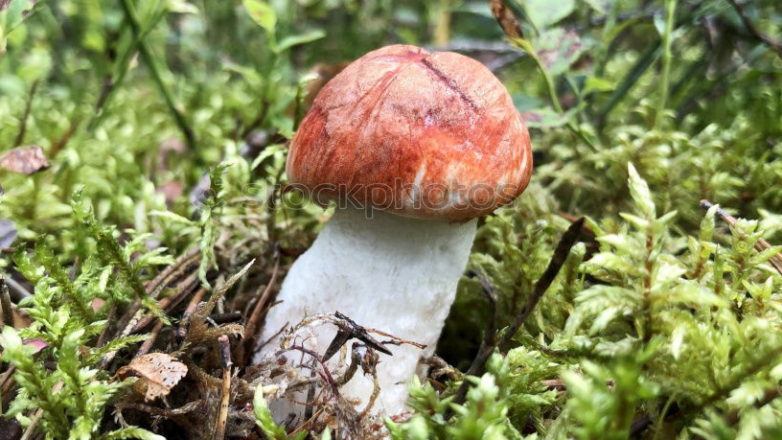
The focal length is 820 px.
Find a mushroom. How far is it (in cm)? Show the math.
Pixel: (393, 209)
Edge pixels: (284, 419), (448, 54)
Span in the image = √((448 − 284)² + (419 − 54)²) = 400 px
Physical span ≈ 9.4 cm
Distance = focal length × physical span ÷ span in the image = 820 × 9.4 ÷ 400 = 19.3 cm
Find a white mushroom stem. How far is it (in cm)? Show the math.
Pixel: (371, 296)
Edge pixels: (273, 407), (474, 220)
Span in the image = √((474 − 273)² + (407 − 220)²) = 275 px
Physical span ≈ 6.9 cm
Distance = focal length × physical span ÷ span in the image = 820 × 6.9 ÷ 275 = 20.6 cm
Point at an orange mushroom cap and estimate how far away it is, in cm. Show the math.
Pixel: (414, 138)
Edge pixels: (295, 134), (531, 146)
Span in the image = √((531 − 295)² + (146 − 134)²) = 236 px
Physical span ≈ 5.4 cm
Distance = focal length × physical span ÷ span in the image = 820 × 5.4 ÷ 236 = 18.8 cm
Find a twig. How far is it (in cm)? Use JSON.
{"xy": [217, 439], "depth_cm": 17.6}
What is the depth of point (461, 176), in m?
0.181
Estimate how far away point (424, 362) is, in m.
0.205
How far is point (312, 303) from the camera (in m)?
0.206
